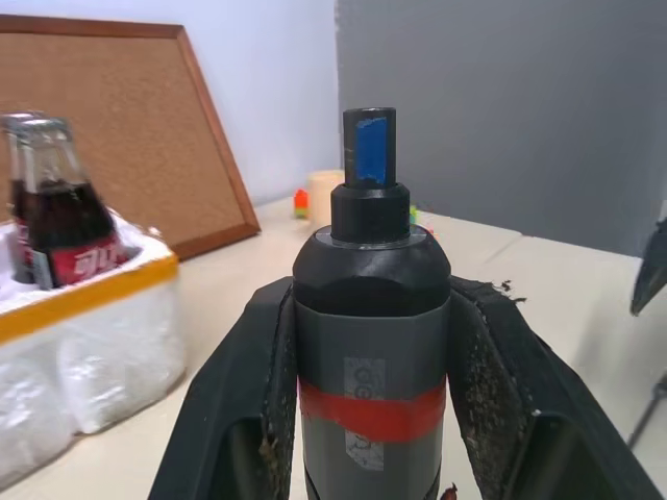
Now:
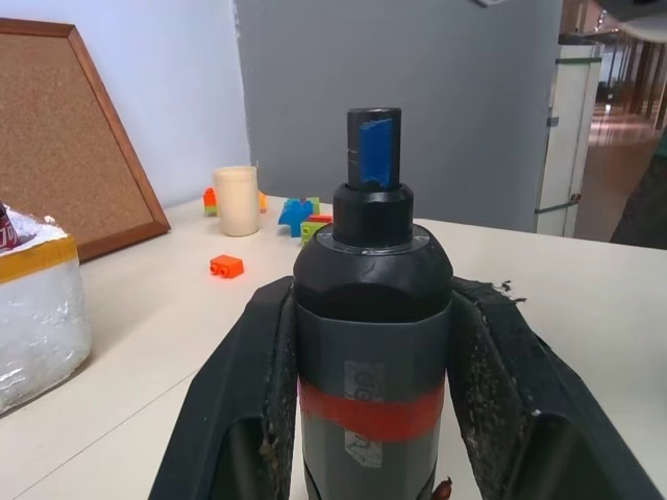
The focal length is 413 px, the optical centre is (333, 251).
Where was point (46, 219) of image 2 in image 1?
[150, 231]
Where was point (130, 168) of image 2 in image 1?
[226, 168]
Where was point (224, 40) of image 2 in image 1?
[322, 35]
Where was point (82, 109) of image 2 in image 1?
[185, 109]
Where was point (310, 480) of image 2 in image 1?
on the gripper
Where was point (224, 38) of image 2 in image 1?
[323, 33]
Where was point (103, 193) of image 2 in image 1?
[200, 193]
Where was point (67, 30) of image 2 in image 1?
[176, 31]
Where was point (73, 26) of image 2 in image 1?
[182, 27]
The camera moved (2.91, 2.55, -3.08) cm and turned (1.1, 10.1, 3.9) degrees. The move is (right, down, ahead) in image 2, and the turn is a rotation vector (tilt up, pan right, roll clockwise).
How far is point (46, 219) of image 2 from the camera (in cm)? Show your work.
Same point in image 1: (150, 231)
Lens distortion: small
With the camera's turn undone = (150, 231) rotated by (-1.1, -10.1, -3.9) degrees = (54, 254)
Parallax in y = 254 - 219 = 35 px
Pixels from centre = 254 - 251 = 3 px
Depth = (focal length × move down - pixels from centre × move ahead) / parallax = (413 × 2.55 - 3 × (-3.08)) / 35 = (1053.15 - (-9.24)) / 35 = 1062.39 / 35 = 30.4 cm
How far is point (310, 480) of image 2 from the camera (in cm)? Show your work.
Same point in image 1: it moves with the camera, so can't triangulate
Estimated depth ≈ 10.2 cm
